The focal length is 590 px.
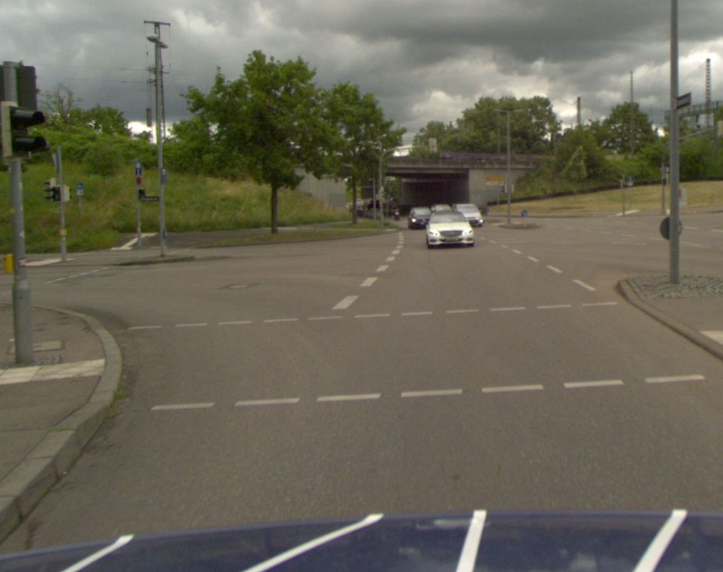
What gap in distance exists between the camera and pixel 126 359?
27.7 feet

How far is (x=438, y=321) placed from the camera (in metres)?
9.02

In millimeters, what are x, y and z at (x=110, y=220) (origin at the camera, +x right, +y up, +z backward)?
(-13444, 3907, -36554)

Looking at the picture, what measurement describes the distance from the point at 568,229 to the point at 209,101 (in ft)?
66.3

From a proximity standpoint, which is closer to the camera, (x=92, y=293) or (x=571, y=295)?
(x=571, y=295)

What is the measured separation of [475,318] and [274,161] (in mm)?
24374

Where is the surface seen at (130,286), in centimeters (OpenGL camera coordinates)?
(-581, 10, -1730)

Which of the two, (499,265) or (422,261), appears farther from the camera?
(422,261)

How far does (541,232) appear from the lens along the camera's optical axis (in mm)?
27599

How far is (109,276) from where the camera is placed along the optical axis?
798 inches

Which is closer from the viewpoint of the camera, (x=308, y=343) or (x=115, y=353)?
(x=308, y=343)

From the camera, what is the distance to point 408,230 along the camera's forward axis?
39679mm

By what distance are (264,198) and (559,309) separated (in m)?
43.1

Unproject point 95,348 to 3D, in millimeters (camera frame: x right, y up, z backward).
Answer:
(-3472, -787, -9198)

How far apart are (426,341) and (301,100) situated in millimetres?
25825

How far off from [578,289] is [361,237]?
2584 centimetres

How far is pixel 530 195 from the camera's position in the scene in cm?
6373

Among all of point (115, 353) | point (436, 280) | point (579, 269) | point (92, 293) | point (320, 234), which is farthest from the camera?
point (320, 234)

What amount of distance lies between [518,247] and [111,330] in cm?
1354

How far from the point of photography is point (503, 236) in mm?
26922

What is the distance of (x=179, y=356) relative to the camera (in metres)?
8.35

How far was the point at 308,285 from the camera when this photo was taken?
1486 cm

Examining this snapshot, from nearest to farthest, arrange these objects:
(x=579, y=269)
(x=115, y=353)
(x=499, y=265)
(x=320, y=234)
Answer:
(x=115, y=353), (x=579, y=269), (x=499, y=265), (x=320, y=234)
